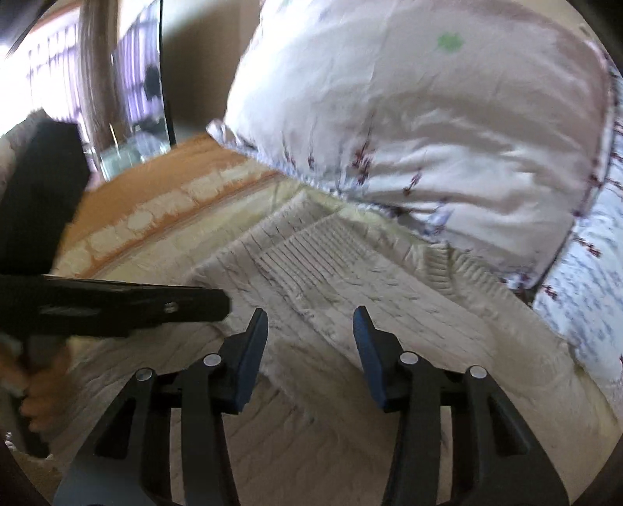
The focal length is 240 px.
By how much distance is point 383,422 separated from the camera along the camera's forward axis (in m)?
0.116

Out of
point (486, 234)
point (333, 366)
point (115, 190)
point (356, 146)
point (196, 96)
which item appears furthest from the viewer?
point (196, 96)

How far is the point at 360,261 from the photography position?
20.4 centimetres

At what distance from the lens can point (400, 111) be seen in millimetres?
183

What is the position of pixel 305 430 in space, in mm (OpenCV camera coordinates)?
(-3, 103, 113)

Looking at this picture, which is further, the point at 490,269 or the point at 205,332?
the point at 490,269

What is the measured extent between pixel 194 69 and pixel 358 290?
2.579ft

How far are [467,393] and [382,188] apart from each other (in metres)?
0.207

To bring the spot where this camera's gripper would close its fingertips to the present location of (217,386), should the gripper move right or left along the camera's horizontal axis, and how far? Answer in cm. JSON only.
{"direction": "left", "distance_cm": 3.1}

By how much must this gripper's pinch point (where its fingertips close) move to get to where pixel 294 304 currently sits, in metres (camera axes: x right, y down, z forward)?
(-0.013, 0.000, 0.042)

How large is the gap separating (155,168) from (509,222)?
50.9 centimetres

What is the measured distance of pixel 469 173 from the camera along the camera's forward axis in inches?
6.87

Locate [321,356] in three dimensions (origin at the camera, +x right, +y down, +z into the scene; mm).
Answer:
(7, 67, 147)

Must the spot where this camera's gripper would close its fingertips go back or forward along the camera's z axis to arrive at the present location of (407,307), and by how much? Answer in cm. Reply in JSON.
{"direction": "forward", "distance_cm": 4.7}

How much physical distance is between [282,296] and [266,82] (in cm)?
26.5

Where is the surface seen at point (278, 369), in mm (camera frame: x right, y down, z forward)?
(-21, 73, 139)

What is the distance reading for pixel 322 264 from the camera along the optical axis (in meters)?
0.197

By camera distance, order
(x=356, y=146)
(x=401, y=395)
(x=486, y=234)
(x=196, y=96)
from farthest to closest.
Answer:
(x=196, y=96)
(x=356, y=146)
(x=486, y=234)
(x=401, y=395)

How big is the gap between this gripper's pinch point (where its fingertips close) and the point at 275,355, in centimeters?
4.1

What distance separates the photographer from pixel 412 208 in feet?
0.744

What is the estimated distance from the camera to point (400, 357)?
0.078 meters

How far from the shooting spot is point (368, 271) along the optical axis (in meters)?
0.198

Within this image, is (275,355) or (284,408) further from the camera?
(275,355)

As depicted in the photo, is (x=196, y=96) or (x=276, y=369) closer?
(x=276, y=369)

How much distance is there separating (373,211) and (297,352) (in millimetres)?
180

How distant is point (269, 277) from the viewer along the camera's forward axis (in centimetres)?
18.6

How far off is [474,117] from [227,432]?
0.301m
